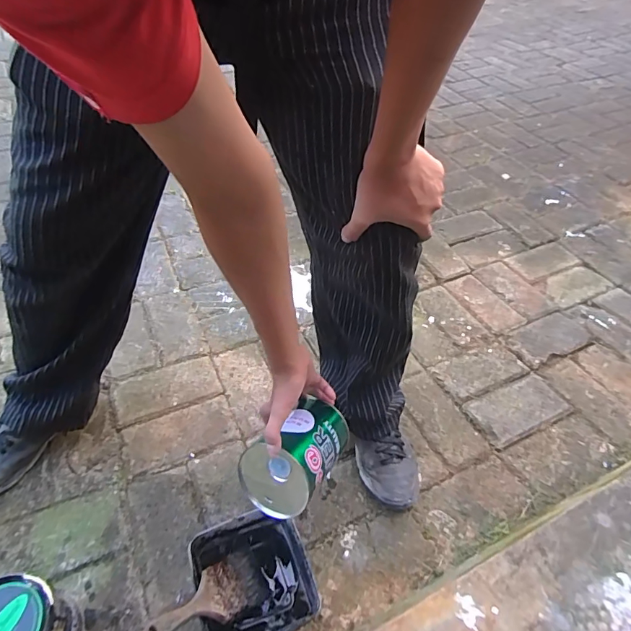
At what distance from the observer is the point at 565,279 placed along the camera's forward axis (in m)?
1.23

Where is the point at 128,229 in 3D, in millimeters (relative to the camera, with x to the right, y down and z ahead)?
(-253, -116, 574)

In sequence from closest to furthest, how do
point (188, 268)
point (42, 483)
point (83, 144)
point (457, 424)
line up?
1. point (83, 144)
2. point (42, 483)
3. point (457, 424)
4. point (188, 268)

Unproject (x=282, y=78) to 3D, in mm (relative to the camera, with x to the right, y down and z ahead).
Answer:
(-34, -242, 438)

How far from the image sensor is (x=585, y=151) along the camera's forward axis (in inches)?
68.66

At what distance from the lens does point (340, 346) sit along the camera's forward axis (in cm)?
74.9

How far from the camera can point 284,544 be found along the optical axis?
718 millimetres

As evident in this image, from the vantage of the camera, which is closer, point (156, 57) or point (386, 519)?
point (156, 57)

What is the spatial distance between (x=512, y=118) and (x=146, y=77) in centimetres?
205.5

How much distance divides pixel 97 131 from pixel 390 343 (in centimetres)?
45.5

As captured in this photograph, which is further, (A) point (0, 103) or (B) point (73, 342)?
(A) point (0, 103)

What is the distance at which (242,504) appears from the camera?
746mm

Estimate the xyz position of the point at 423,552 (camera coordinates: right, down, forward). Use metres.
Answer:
(0.170, 0.376, 0.723)

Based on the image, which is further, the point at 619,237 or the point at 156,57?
the point at 619,237

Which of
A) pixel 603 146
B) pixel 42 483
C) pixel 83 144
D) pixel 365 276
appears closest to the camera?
pixel 83 144

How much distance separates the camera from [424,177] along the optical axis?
1.518ft

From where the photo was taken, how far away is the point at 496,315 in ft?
3.68

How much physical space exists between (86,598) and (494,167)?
1662mm

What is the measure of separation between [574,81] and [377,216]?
2.40m

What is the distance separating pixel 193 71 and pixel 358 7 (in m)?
0.27

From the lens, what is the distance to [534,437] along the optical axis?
0.89 m

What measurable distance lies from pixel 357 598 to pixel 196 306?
0.67 meters

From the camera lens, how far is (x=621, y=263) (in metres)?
1.28
